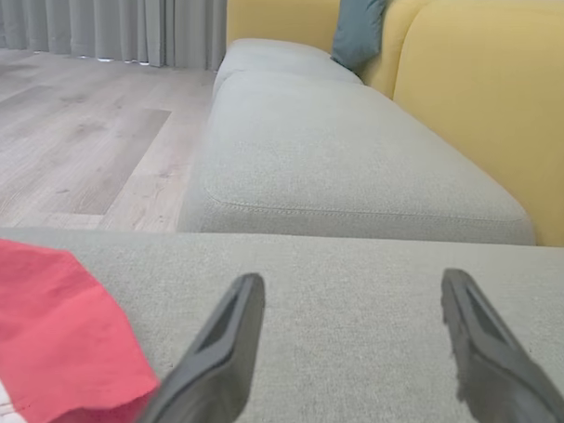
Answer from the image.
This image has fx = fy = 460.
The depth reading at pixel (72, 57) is 3515 millimetres.
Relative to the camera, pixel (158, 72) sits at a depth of 3332 millimetres.
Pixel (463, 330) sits 81 millimetres from the camera.
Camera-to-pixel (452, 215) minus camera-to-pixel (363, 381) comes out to 386 millimetres.
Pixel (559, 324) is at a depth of 334 millimetres.
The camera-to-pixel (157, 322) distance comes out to 326 millimetres.
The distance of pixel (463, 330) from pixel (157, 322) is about 277 millimetres.
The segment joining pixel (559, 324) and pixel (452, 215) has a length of 340 millimetres.
